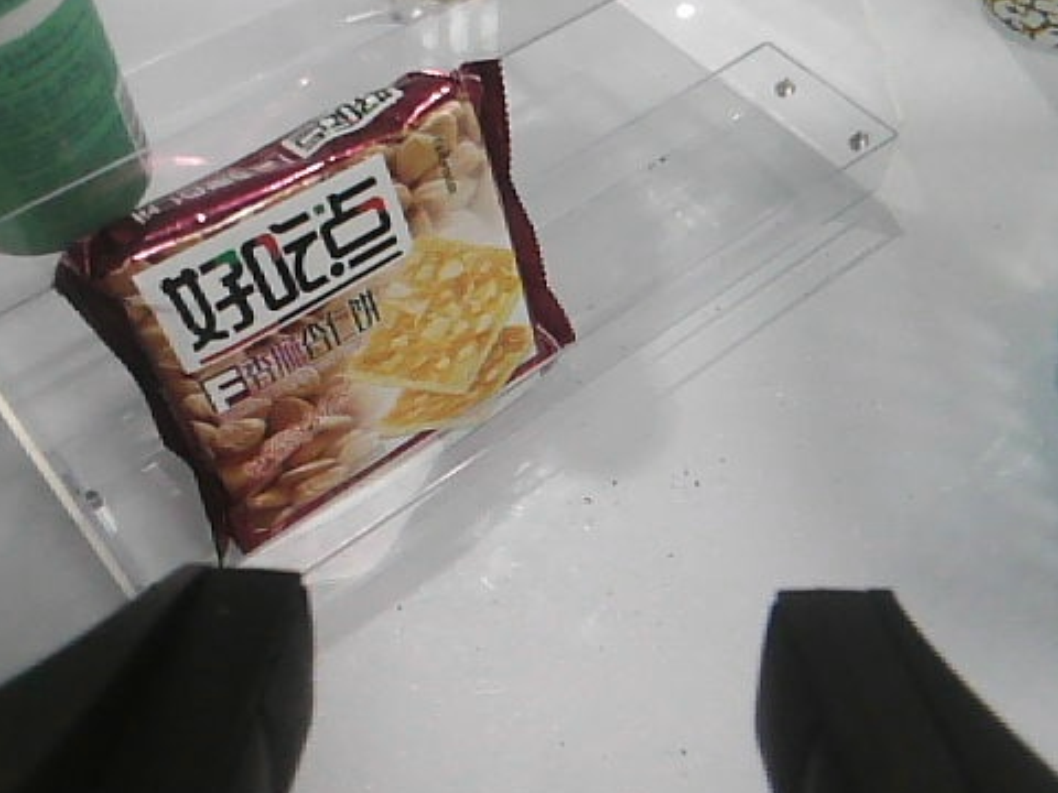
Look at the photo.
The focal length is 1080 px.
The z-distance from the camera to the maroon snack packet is 33 cm.
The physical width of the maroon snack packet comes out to 13 cm.
